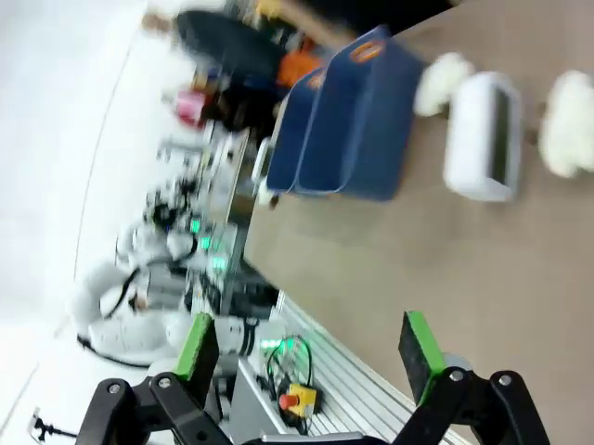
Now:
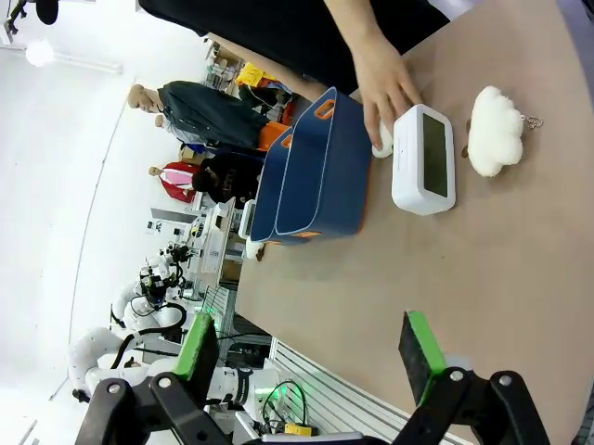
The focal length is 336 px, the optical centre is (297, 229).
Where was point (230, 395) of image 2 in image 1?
[235, 350]
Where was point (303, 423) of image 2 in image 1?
[307, 383]
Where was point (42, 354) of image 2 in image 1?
[46, 287]
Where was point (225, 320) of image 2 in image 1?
[231, 259]
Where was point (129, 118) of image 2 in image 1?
[142, 43]
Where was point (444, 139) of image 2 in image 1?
[509, 118]
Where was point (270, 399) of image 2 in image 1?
[275, 353]
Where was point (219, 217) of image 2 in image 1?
[230, 153]
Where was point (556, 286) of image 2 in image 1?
out of view
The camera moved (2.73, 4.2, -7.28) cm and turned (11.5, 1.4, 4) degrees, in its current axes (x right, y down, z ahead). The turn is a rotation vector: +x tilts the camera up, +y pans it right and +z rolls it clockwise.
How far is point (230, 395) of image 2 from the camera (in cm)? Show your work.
Match in image 1: (235, 350)
Lens distortion: too large to triangulate
Depth ≈ 101.3 cm
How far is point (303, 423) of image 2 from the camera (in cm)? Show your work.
Match in image 1: (307, 383)
Lens distortion: too large to triangulate
Depth ≈ 86.5 cm
